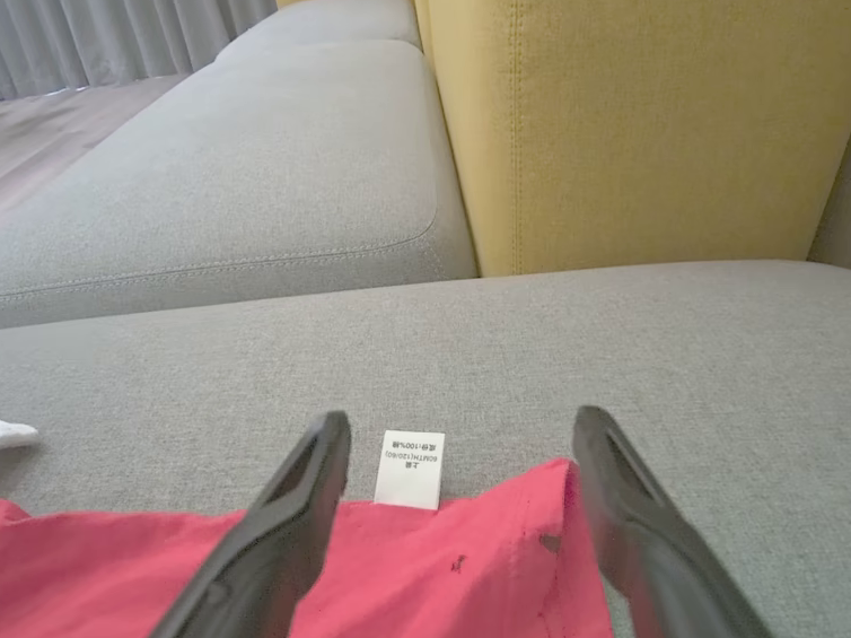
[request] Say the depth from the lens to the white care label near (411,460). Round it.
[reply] approximately 23 centimetres
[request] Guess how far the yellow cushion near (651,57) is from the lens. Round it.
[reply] approximately 39 centimetres
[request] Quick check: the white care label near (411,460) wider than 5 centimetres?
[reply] nope
